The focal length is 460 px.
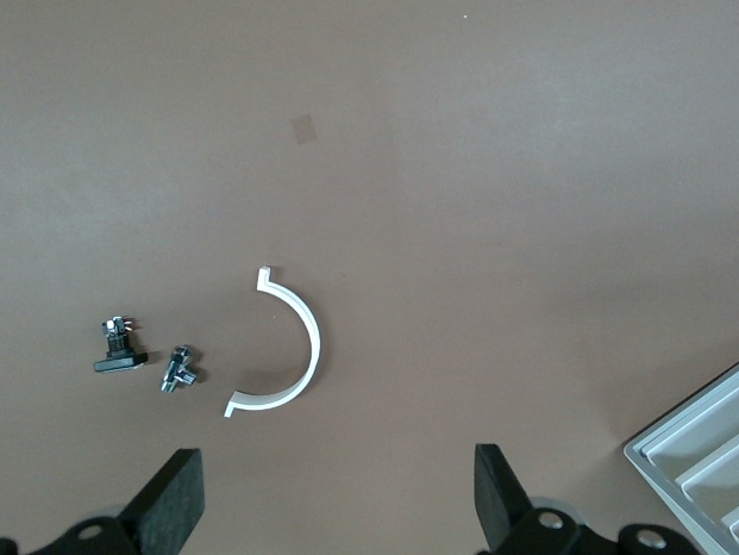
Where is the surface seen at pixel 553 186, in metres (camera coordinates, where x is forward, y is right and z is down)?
(0.534, 0.214, -0.106)

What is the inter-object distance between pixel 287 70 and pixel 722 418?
0.657m

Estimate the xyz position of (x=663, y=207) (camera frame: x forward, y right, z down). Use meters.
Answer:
(0.536, 0.344, -0.081)

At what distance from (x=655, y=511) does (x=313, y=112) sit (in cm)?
67.2

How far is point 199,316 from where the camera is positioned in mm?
570

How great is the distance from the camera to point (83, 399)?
1.941ft

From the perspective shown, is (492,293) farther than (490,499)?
Yes

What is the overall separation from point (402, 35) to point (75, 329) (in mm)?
529

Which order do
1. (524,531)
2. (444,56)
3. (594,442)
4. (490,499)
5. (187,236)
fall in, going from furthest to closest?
(594,442)
(187,236)
(444,56)
(490,499)
(524,531)

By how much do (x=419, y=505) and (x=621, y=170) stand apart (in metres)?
0.490

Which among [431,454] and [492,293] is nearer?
[492,293]

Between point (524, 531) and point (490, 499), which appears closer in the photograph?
point (524, 531)

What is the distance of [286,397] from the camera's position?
57.3 centimetres

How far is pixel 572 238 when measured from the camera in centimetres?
54.5

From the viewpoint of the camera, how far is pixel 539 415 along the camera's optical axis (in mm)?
584

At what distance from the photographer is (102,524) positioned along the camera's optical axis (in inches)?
4.19

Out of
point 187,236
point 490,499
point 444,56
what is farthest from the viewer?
point 187,236

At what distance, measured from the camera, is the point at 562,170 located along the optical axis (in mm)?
531

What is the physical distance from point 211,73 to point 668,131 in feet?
1.713

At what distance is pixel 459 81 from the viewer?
51.7 cm

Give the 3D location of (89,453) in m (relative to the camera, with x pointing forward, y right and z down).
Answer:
(0.605, -0.371, 0.233)

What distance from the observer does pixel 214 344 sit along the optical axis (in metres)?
0.575

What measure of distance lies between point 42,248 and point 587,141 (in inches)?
25.95
